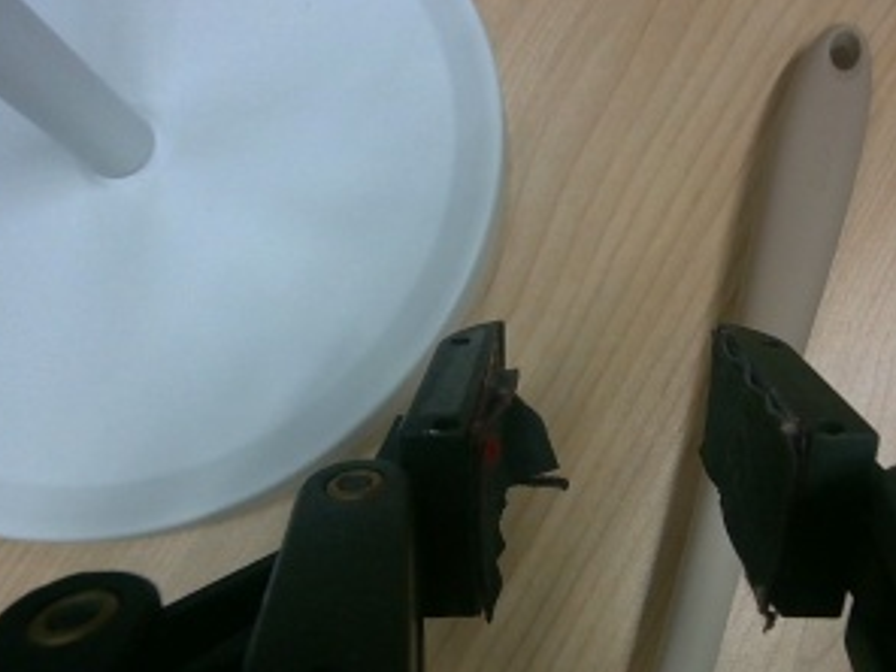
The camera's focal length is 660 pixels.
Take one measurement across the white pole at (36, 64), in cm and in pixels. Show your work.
Real size ≈ 1.8 cm
Opposite edges: (9, 101), (59, 36)
Size in the image = √((59 − 9)² + (101 − 36)²) = 82 px
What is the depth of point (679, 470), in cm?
17.0
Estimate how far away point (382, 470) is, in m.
0.07
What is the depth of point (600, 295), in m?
0.18
